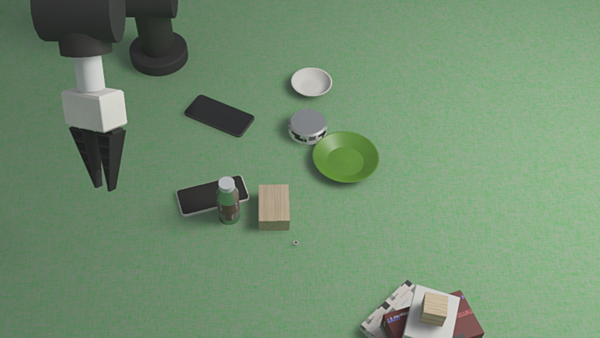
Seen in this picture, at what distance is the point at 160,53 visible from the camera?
60.72 inches

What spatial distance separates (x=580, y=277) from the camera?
1257 mm

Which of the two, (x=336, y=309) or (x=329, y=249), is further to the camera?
(x=329, y=249)

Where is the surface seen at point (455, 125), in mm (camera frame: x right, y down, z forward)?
(358, -101, 1497)

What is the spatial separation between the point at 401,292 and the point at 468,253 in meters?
0.176

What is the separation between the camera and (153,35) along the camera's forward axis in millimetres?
1498

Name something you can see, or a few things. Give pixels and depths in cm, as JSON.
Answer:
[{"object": "bottle", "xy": [228, 201], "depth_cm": 124.3}, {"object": "phone", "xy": [205, 196], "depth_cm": 133.5}, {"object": "can", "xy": [307, 126], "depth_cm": 143.1}]

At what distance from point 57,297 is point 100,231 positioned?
0.153 meters

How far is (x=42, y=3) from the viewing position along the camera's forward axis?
0.955 m

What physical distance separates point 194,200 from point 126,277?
20.5 centimetres

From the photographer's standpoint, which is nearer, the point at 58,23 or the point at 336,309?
the point at 58,23

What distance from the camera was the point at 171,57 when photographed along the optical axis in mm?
1555

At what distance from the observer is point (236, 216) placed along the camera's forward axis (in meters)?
1.290

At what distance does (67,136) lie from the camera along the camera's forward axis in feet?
4.708

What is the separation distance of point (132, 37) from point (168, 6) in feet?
0.877

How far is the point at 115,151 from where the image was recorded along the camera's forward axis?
3.518 feet

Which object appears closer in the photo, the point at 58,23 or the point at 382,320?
the point at 58,23

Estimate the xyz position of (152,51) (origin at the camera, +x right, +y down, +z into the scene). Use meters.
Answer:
(-0.348, -0.276, 1.537)
